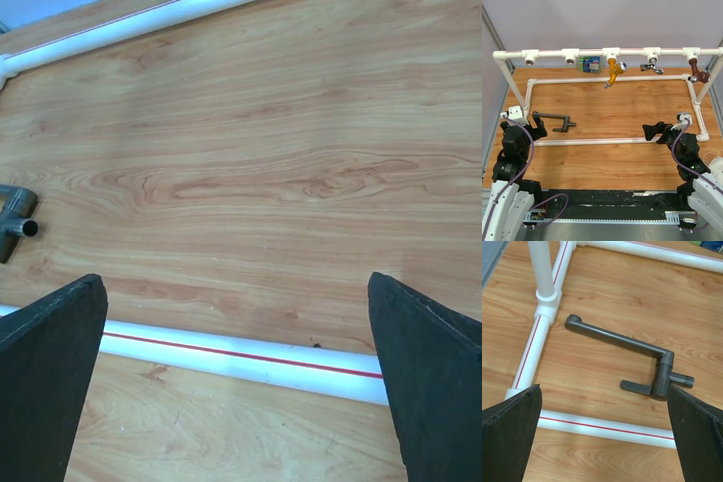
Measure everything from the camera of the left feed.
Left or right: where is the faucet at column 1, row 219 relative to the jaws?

Left, I think.

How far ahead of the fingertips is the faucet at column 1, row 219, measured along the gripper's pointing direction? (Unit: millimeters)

232 mm or so.

